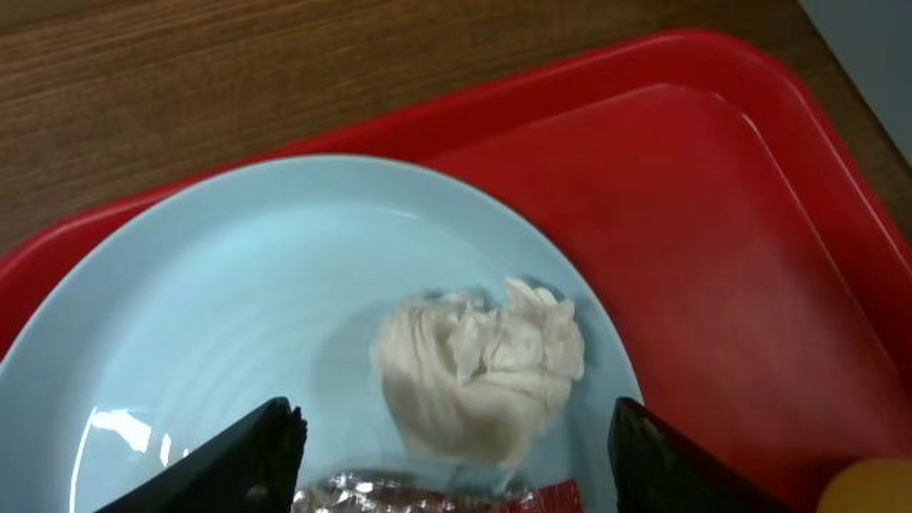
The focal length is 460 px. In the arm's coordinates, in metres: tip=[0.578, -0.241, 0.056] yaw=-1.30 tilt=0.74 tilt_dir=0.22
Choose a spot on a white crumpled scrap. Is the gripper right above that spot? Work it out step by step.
White crumpled scrap: at (478, 372)
Going straight down, the gripper lands at: (445, 410)
Gap right in the picture ≈ 0.011 m
Gap up in the picture ≈ 0.013 m
Picture right, in the arm's axes = (cos(yaw), sin(yaw)) = (cos(-1.30), sin(-1.30)) = (0.267, -0.964)
Picture up, in the arm's axes = (-sin(yaw), cos(yaw)) = (0.964, 0.267)
Move = gap right * picture right + gap up * picture up = 0.011 * (0.267, -0.964) + 0.013 * (0.964, 0.267) = (0.015, -0.007) m
Goal = tip + move = (0.578, -0.241) + (0.015, -0.007) = (0.593, -0.248) m
Distance to move = sqrt(0.015^2 + (-0.007)^2) = 0.017 m
Lined up (within 0.02 m)? 0.017 < 0.02, so yes
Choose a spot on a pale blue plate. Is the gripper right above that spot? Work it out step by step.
Pale blue plate: at (244, 314)
Going straight down, the gripper lands at: (445, 410)
Gap right in the picture ≈ -0.066 m
Gap up in the picture ≈ 0.030 m
Picture right, in the arm's axes = (cos(yaw), sin(yaw)) = (cos(-1.30), sin(-1.30)) = (0.267, -0.964)
Picture up, in the arm's axes = (-sin(yaw), cos(yaw)) = (0.964, 0.267)
Move = gap right * picture right + gap up * picture up = -0.066 * (0.267, -0.964) + 0.030 * (0.964, 0.267) = (0.011, 0.072) m
Goal = tip + move = (0.578, -0.241) + (0.011, 0.072) = (0.589, -0.169) m
Distance to move = sqrt(0.011^2 + 0.072^2) = 0.073 m
Lined up (within 0.02 m)? 0.073 >= 0.02, so no
